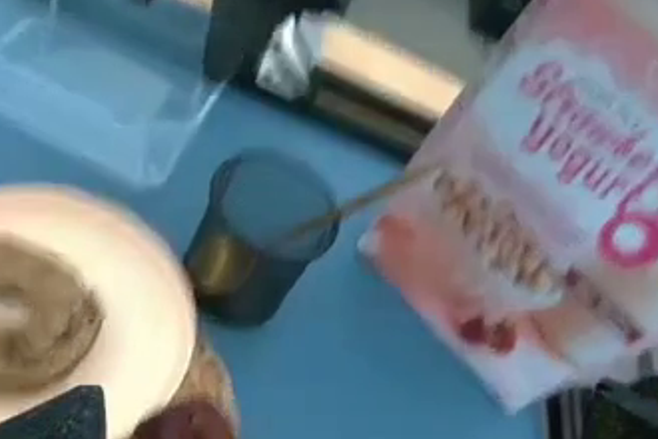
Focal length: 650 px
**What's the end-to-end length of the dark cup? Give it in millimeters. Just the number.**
122

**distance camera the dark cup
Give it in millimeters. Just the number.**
399

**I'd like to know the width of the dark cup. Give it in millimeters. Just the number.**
75

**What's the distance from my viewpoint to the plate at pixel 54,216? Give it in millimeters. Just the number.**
432

